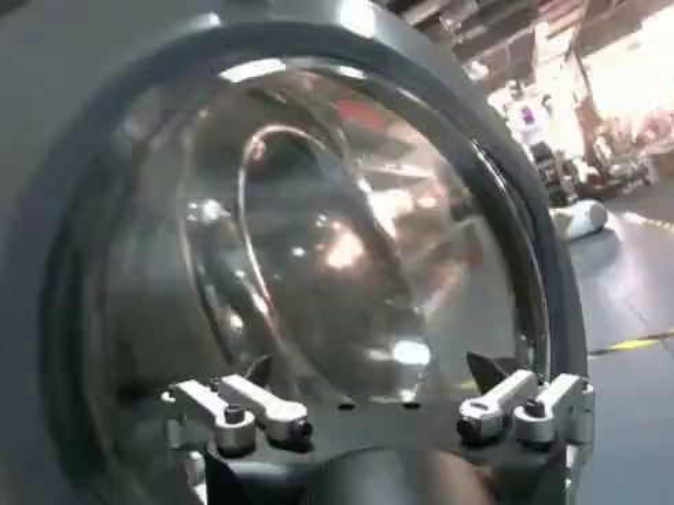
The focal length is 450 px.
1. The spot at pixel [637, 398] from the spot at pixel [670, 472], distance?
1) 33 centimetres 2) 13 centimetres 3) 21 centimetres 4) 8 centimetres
1
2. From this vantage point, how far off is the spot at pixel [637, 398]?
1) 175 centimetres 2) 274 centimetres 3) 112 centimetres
3
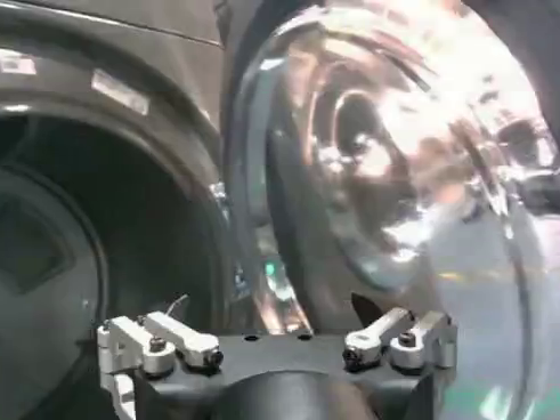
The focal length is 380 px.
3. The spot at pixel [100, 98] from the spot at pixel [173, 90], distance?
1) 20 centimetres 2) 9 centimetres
2
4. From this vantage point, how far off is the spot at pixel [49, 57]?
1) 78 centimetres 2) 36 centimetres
2
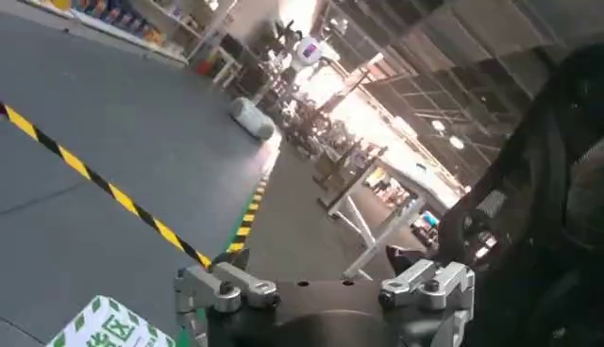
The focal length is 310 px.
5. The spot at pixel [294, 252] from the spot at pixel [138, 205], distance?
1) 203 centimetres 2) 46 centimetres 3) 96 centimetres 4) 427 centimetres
3
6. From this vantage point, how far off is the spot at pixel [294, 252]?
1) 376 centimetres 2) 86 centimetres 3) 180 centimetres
3
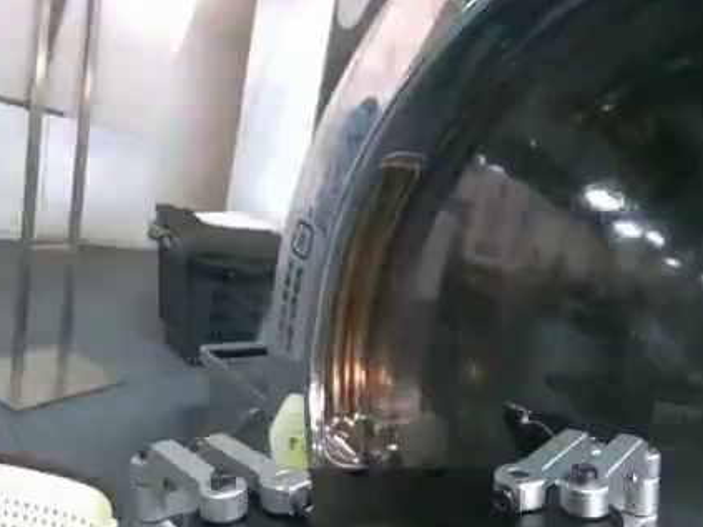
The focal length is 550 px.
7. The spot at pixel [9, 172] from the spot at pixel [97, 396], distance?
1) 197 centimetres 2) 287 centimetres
1
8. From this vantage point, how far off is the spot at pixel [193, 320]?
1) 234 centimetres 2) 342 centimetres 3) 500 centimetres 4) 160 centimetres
4
